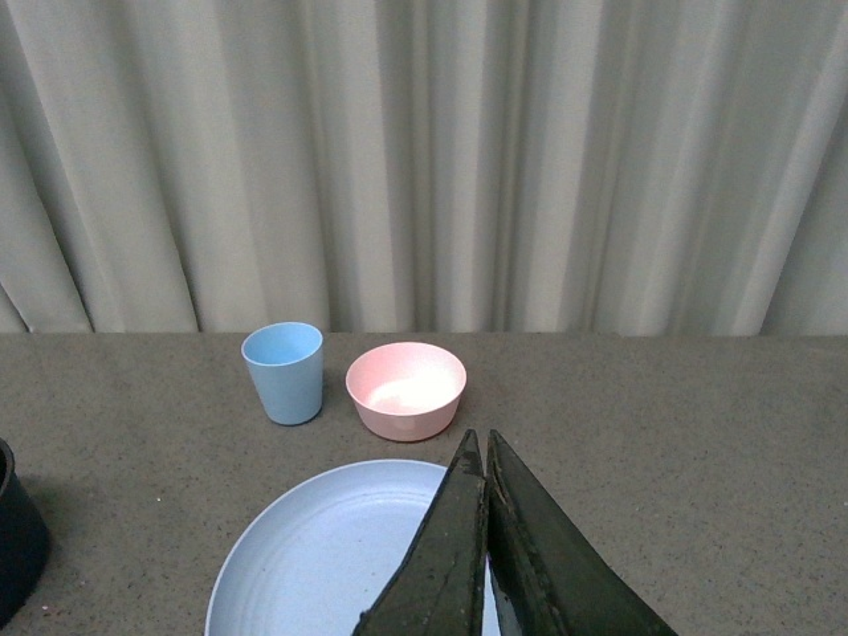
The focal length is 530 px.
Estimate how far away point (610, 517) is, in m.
0.43
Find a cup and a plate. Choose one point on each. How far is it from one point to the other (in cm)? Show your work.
Cup: at (285, 372), depth ≈ 48.7 cm
Plate: at (319, 558), depth ≈ 38.9 cm
Difference across the image ≈ 13.8 cm
Depth difference = 48.7 - 38.9 = 9.8 cm
Distance = √(difference across the image² + depth difference²) = √(13.8² + 9.8²) = 16.9 cm
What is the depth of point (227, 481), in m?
0.47
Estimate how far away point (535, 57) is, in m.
0.56
